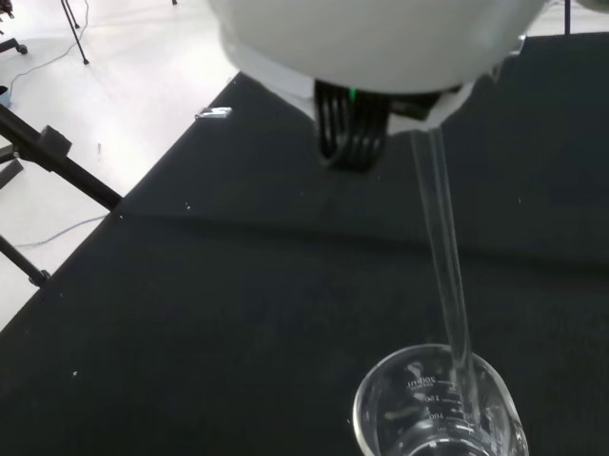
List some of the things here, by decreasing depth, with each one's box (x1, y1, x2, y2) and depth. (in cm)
black tripod stand: [0, 105, 122, 286]; 57.9 cm
clear glass beaker: [353, 345, 528, 456]; 29.5 cm

